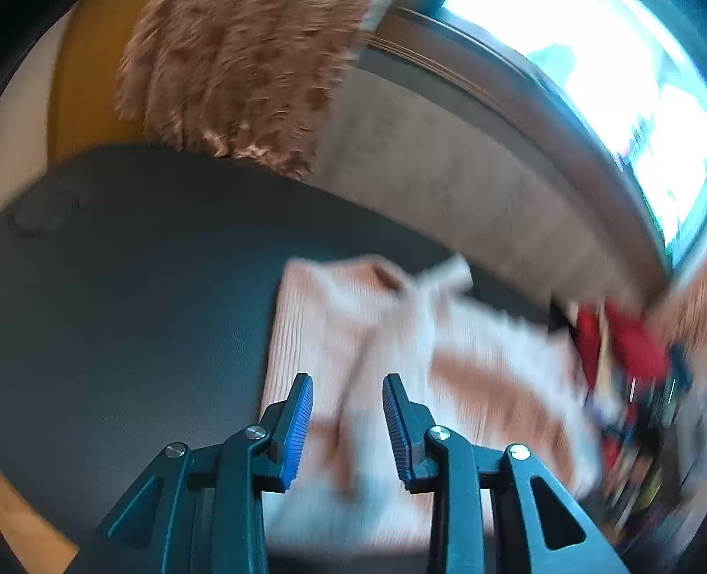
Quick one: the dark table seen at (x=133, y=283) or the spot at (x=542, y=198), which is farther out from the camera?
The spot at (x=542, y=198), it's more distant.
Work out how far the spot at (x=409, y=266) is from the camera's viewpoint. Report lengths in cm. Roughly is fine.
Roughly 43 centimetres.
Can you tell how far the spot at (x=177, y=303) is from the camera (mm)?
I'd say 229 millimetres.
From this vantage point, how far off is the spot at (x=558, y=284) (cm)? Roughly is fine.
Looks like 69 centimetres.
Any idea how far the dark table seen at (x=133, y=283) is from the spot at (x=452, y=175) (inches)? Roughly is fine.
24 inches
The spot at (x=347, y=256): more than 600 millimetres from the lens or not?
nope
